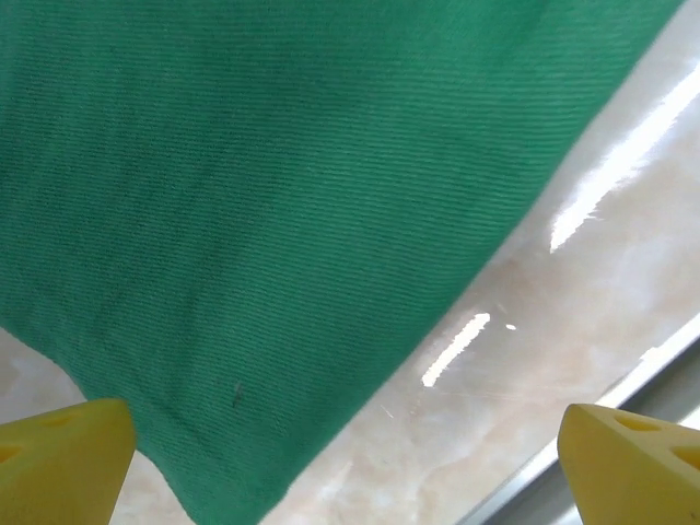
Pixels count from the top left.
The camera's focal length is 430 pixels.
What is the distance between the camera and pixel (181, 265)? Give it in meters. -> About 0.133 m
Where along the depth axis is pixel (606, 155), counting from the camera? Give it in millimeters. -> About 119 mm
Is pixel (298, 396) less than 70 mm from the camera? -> No
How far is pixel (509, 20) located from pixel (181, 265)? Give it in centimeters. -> About 11.0 cm
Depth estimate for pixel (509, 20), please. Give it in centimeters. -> About 9.6 cm
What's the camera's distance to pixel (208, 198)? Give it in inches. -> About 5.0 in
